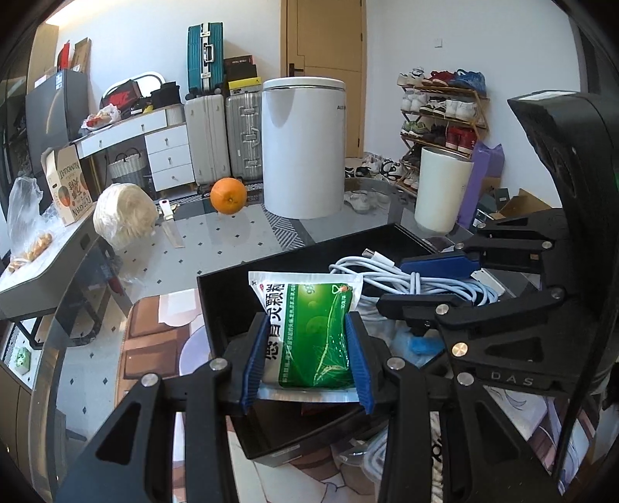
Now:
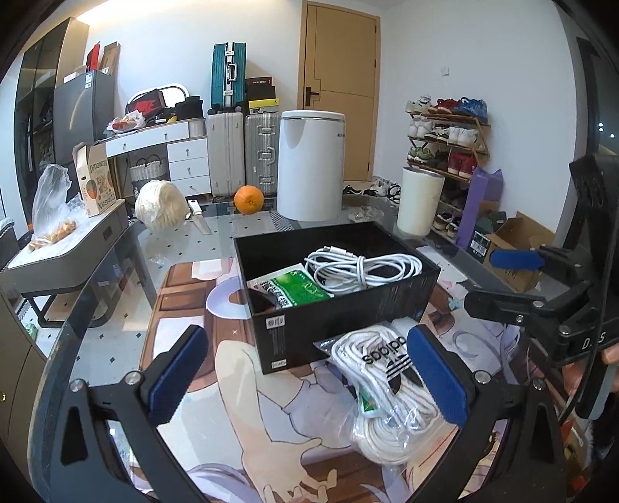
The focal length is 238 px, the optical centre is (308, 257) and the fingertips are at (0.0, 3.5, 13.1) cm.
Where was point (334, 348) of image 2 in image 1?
[369, 454]
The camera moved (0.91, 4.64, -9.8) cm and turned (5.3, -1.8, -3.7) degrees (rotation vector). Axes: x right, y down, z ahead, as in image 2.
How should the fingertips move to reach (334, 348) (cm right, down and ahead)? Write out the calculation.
Match in image 1: (369, 454)
Lens distortion: too large to triangulate
Depth ≈ 16.5 cm
Right of the camera ≈ 1.9 cm
Down from the camera ≈ 6.7 cm
Offset = (right, down, depth) - fingertips = (1.9, 6.7, 16.5) - (0.0, 3.5, 13.1) = (1.9, 3.2, 3.4) cm
Would closing now pinch that exact spot? no
